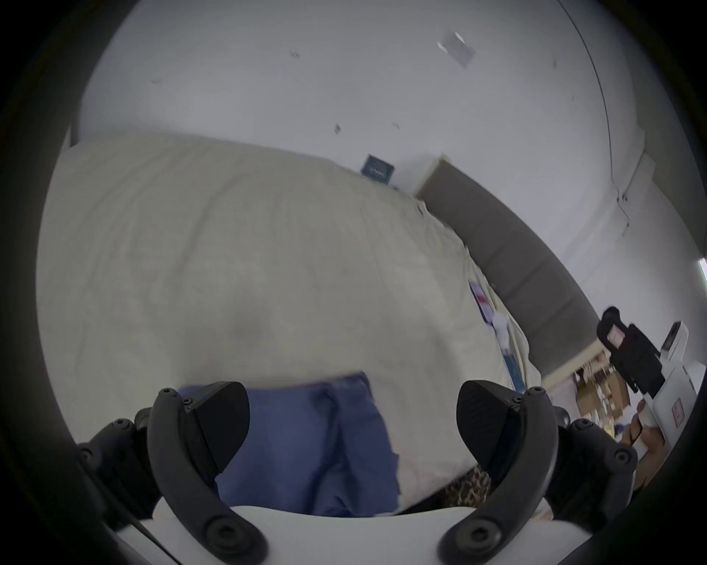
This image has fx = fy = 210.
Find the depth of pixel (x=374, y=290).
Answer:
I'd say 16.7in.
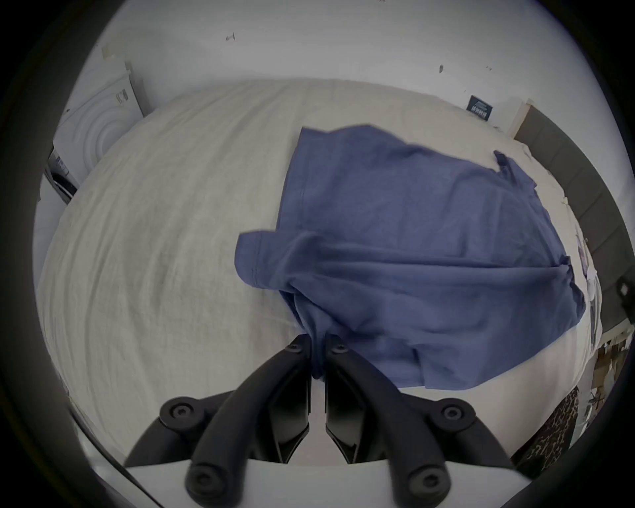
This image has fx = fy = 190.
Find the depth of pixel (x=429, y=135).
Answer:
I'd say 11.3in.
